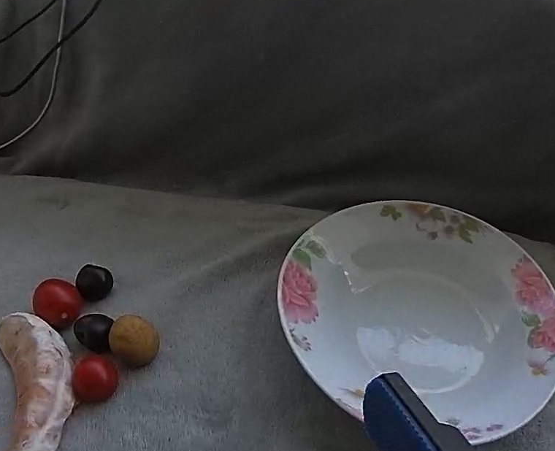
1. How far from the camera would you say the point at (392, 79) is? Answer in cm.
Depth: 31.2 centimeters.
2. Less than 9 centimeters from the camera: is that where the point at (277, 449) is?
No.
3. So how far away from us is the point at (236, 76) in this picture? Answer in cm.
Its depth is about 33.3 centimeters.
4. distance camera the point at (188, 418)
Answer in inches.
8.4 inches from the camera.
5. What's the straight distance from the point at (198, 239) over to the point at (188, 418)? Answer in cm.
About 14.2 centimeters apart.
